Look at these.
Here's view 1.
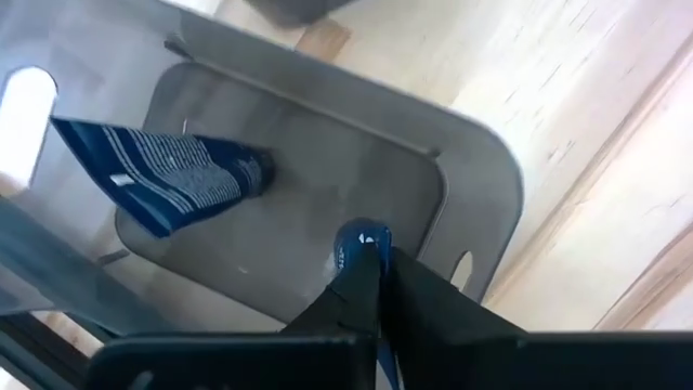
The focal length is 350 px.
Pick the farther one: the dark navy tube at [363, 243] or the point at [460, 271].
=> The point at [460, 271].
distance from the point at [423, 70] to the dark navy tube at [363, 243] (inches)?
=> 4.7 inches.
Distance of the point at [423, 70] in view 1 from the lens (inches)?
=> 7.3 inches.
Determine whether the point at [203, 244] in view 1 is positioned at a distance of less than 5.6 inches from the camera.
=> No.
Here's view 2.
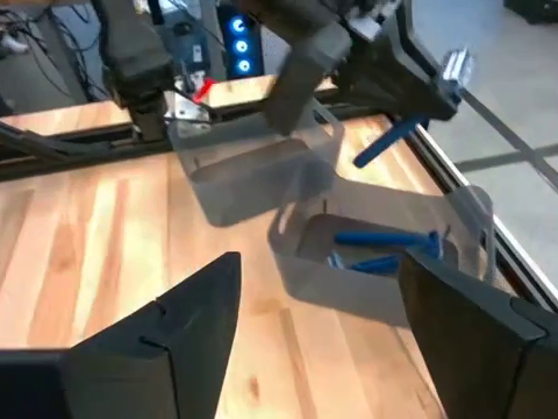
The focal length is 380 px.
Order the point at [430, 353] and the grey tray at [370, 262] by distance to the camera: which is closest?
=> The point at [430, 353].
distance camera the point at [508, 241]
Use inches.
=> 15.9 inches.
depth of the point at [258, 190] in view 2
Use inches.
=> 17.4 inches.
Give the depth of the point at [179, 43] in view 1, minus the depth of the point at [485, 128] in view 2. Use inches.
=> -68.4 inches.
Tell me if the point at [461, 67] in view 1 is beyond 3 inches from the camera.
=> Yes.
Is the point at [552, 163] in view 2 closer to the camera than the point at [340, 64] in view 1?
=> No.
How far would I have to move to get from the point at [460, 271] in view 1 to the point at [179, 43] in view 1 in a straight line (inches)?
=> 8.0 inches.
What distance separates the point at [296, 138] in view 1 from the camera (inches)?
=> 7.7 inches.
